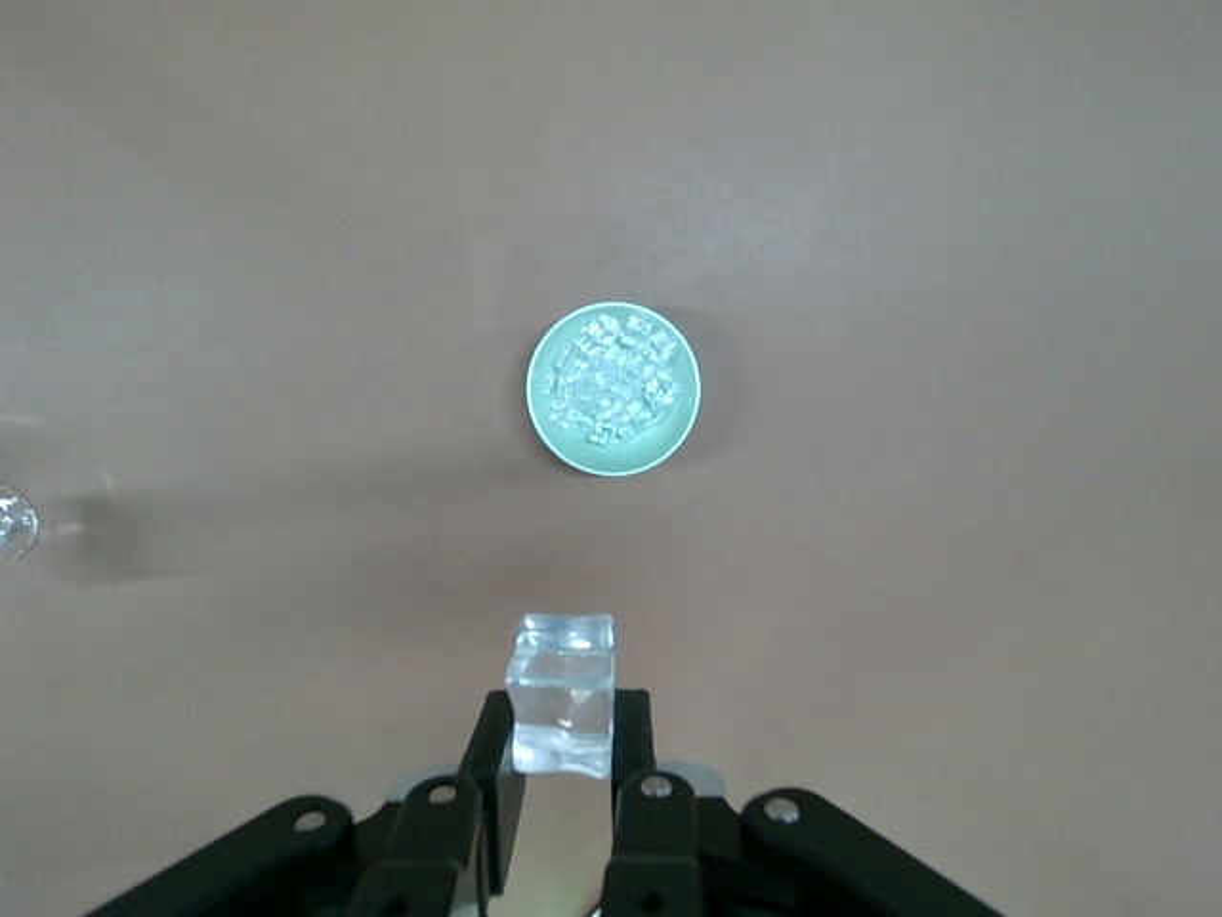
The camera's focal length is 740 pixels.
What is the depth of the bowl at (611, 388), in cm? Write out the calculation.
Actual size ≈ 13.8 cm
Edges: (526, 389), (701, 389)
Size in the image = 701 - 526 = 175 px
Distance = focal length × actual size / size in the image = 740 × 13.8 / 175 = 58.4 cm
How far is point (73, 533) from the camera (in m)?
0.649
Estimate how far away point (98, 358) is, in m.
0.622
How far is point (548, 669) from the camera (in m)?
0.159
